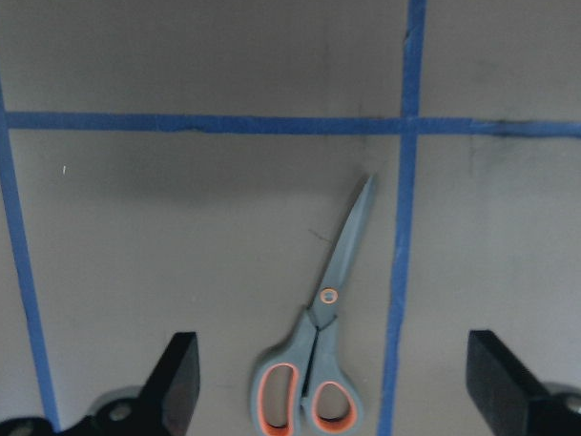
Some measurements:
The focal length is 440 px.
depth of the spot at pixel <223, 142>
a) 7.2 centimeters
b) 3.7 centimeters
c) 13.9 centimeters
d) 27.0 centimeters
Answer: d)
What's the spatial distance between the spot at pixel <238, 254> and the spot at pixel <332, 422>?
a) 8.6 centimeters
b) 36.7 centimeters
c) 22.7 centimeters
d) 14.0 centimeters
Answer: d)
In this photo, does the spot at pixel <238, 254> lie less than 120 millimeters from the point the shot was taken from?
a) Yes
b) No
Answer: b)
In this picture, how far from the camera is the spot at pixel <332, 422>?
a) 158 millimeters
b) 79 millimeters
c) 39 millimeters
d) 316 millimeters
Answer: d)
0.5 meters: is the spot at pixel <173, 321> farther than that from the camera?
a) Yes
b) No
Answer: b)
